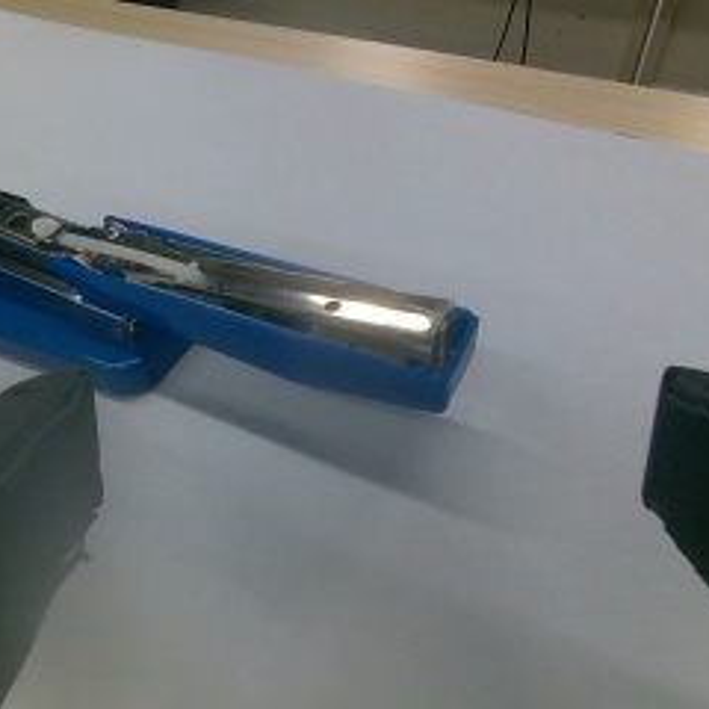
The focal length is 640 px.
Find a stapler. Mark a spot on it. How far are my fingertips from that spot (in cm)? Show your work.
Where the fingertips would meet: pixel (363, 391), depth: about 11.2 cm
Stapler: pixel (66, 293), depth: about 18.5 cm
Ahead = object depth - fingertip depth = 18.5 - 11.2 = 7.3 cm
Right of the fingertips: about -8.0 cm
Down from the fingertips: about -2.4 cm
Total distance = sqrt(ahead^2 + right^2 + down^2) = sqrt(7.3^2 + (-8.0)^2 + (-2.4)^2) = 11.1 cm
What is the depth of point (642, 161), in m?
0.256
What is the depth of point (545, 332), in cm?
19.2
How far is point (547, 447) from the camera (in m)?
0.163
